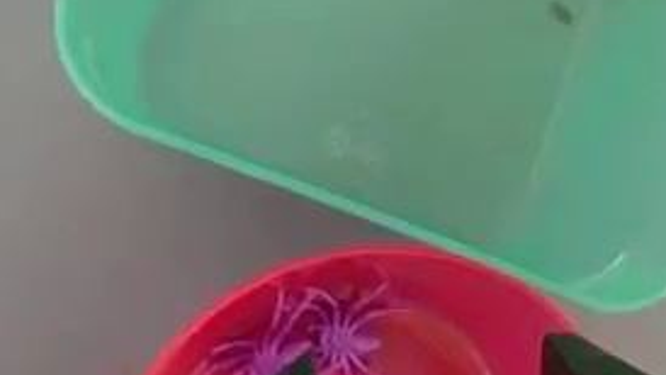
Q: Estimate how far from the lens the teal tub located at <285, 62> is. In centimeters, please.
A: 20.3 centimeters
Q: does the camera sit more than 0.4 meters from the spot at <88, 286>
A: no
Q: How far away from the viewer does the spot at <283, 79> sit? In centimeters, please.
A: 20.3 centimeters
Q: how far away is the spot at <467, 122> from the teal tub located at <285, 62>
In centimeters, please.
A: 5.2 centimeters
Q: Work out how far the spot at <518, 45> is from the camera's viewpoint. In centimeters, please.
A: 21.8 centimeters
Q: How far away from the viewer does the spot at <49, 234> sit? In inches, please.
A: 7.5 inches
